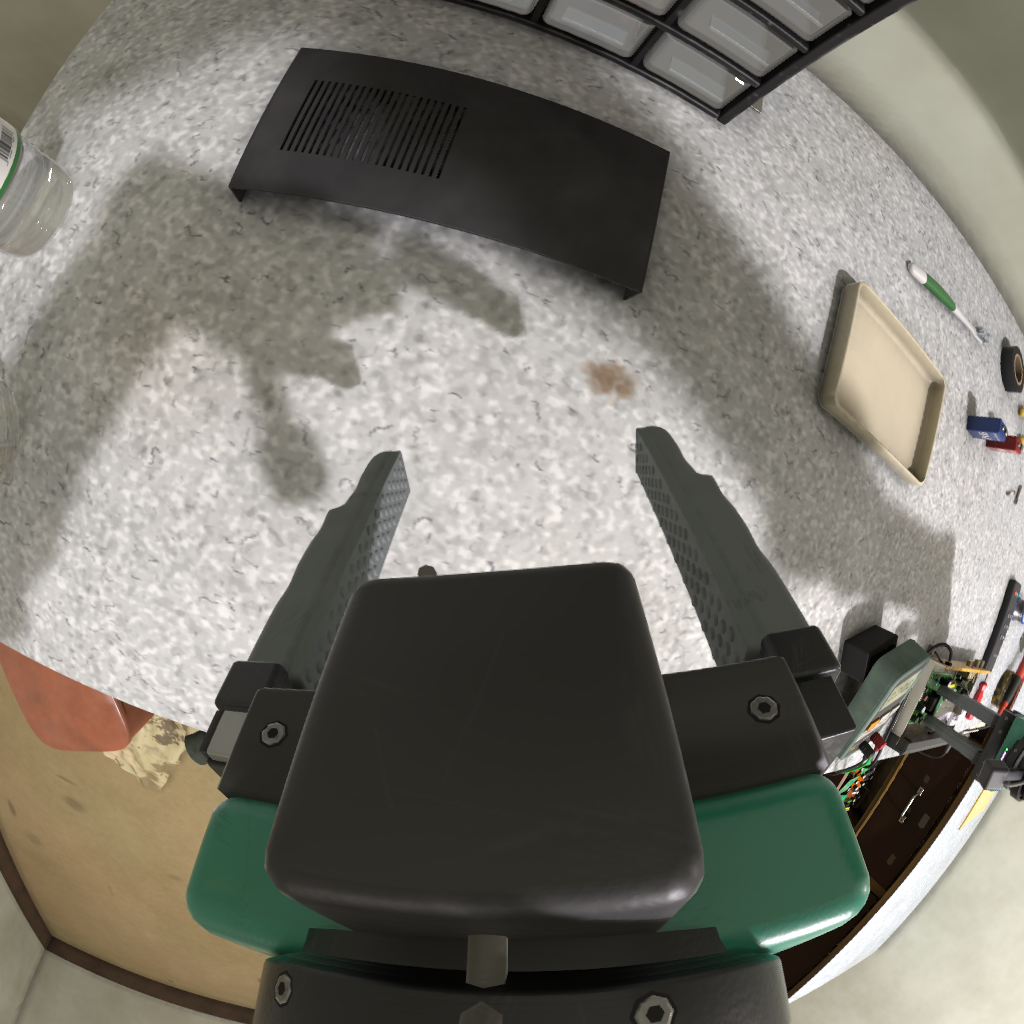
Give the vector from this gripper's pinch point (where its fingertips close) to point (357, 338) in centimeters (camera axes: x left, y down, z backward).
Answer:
(8.0, -6.8, -5.6)

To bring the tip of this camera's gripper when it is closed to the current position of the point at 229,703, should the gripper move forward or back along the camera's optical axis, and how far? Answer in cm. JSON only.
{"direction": "back", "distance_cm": 9.5}

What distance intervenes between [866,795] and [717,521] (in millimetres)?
1499

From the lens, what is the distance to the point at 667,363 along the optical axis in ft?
0.866

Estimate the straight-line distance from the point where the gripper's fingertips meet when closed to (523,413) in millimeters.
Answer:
89

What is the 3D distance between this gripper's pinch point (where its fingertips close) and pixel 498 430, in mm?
85

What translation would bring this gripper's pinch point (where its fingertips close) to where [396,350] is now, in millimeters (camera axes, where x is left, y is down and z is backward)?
(61, -63, -62)

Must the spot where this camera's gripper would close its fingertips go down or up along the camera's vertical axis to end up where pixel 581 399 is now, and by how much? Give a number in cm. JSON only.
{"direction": "up", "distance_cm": 4.3}

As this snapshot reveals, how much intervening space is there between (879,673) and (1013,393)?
0.485 meters

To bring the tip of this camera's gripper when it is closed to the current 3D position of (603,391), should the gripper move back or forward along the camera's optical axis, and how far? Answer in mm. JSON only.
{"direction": "forward", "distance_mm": 90}

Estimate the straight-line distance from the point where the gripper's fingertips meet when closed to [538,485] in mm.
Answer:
93

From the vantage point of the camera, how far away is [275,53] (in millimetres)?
173

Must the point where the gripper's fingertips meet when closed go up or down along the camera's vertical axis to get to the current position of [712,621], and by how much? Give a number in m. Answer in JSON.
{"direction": "down", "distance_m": 0.041}

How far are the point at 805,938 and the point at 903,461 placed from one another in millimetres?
442

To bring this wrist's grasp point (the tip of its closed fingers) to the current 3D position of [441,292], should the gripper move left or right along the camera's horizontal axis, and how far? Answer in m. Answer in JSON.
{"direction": "left", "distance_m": 0.039}

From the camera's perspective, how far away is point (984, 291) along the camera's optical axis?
0.344m

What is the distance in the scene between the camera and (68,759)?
86.9 cm

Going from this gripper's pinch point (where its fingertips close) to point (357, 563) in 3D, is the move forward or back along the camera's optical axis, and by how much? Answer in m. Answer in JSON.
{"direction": "back", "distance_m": 0.051}

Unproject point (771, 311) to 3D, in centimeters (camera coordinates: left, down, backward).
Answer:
(-17.4, -13.5, -27.5)

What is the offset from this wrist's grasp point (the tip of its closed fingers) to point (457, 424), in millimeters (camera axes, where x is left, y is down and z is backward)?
(30, -26, -76)
